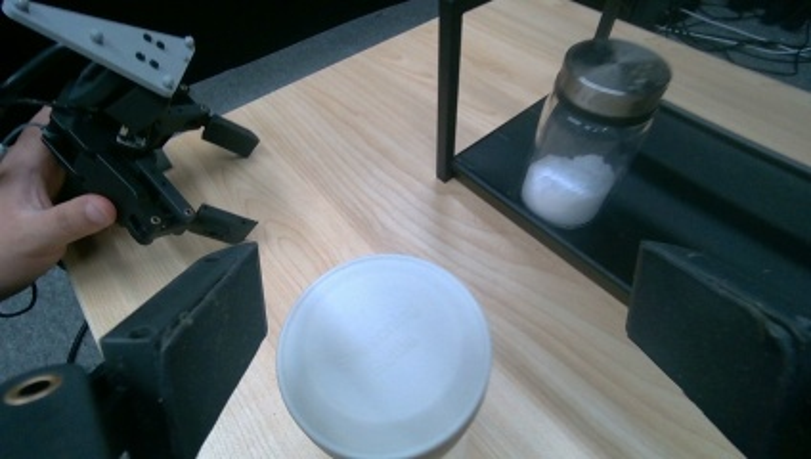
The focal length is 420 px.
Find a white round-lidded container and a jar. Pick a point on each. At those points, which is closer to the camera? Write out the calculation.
White round-lidded container: at (383, 350), depth ≈ 10.2 cm
Jar: at (584, 134), depth ≈ 21.9 cm
Depths: 10.2 < 21.9
Closer to the camera: white round-lidded container
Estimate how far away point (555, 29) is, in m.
0.464
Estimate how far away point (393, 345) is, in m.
0.102
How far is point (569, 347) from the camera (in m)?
0.239
